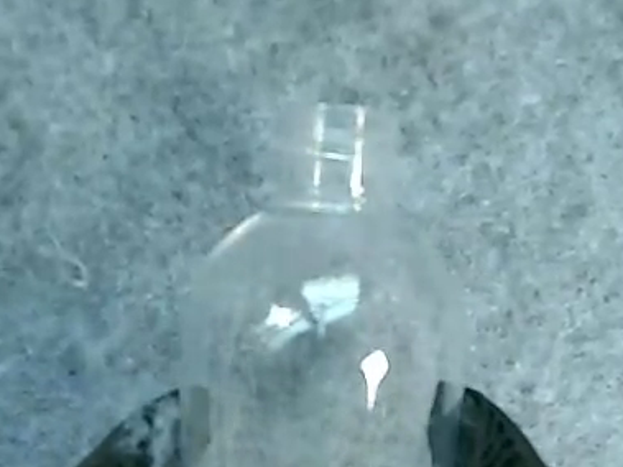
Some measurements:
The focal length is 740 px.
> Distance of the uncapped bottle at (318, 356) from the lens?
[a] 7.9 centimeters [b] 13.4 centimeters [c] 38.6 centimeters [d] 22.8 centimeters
b
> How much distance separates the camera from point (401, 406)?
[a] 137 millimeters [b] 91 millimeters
a
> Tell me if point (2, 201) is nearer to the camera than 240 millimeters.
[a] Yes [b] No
a
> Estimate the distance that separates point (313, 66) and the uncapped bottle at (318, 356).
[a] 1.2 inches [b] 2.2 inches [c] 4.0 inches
b
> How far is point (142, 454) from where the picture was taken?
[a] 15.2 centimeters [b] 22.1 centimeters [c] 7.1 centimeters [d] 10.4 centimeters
d
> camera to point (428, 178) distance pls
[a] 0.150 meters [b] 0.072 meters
a
